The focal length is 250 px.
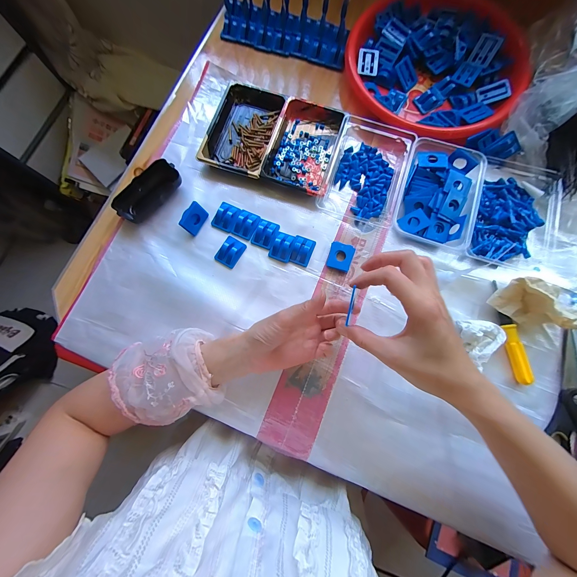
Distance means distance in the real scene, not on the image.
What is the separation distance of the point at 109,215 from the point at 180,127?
19.7cm

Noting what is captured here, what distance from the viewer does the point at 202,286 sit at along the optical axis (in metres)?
0.390

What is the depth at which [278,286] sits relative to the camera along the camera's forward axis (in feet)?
1.274

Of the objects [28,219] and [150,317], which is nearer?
[150,317]

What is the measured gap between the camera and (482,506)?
13.11 inches

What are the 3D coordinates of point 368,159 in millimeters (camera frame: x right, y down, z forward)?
(134, -216, 422)

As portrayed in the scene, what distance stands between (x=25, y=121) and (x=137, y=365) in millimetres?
1036

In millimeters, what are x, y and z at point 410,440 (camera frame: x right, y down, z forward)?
(167, 209, 346)

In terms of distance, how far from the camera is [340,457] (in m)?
0.338

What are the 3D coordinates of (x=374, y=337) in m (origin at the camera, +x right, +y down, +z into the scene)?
(0.082, 0.047, 0.241)

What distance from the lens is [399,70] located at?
0.441 metres

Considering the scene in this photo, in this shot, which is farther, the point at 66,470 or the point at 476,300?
the point at 476,300

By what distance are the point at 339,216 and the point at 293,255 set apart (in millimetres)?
103

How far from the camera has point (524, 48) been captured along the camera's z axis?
1.371 ft

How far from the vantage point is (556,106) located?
14.60 inches

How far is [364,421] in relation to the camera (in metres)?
0.349

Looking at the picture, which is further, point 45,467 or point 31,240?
point 31,240

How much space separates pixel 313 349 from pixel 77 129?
119.2 centimetres

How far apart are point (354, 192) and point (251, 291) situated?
0.235m

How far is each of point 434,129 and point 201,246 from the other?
1.381ft

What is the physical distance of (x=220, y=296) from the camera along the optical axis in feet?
1.272

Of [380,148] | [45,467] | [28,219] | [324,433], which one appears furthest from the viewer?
[28,219]

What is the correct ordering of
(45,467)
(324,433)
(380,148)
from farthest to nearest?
(380,148) → (324,433) → (45,467)
